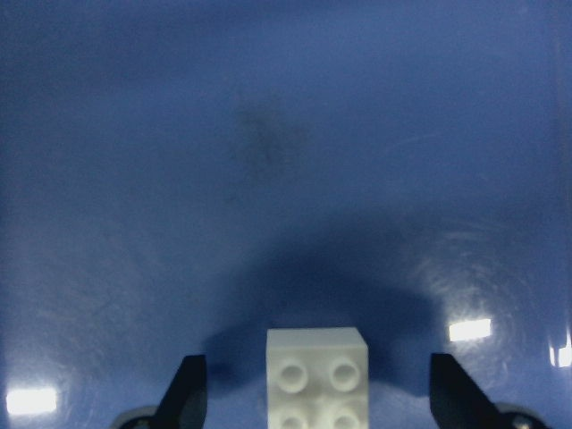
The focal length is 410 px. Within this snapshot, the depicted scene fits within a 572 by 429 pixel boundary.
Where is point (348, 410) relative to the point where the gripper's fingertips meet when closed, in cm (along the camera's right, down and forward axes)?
(0.7, 0.4, -3.0)

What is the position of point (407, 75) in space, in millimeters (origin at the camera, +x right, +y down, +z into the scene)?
(41, -49, 146)

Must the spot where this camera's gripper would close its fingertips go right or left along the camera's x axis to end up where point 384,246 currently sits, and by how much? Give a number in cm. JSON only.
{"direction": "right", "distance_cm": 2.2}

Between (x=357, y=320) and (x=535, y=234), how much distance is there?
0.071 meters

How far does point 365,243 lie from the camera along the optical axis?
0.483 ft

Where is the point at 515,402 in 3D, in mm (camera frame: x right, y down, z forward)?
(83, 70, 152)

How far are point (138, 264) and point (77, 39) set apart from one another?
0.080 metres

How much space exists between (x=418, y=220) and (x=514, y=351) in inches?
2.37

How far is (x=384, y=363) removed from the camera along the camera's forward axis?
14.9 cm

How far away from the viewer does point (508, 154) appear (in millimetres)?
147

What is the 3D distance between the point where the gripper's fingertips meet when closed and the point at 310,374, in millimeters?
33

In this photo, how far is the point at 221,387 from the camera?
14.8cm

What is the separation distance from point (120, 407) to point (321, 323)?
78 millimetres

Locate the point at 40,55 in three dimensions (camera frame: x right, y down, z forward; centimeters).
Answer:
(-8.6, -5.5, 14.2)

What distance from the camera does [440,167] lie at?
14.7cm

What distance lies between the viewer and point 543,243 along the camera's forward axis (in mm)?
149

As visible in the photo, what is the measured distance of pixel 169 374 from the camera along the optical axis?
0.148 m

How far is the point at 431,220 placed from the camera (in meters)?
0.148

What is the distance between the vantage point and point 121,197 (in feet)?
0.475

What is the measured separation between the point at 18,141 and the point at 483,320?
0.176 metres

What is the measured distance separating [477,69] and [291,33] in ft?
0.219
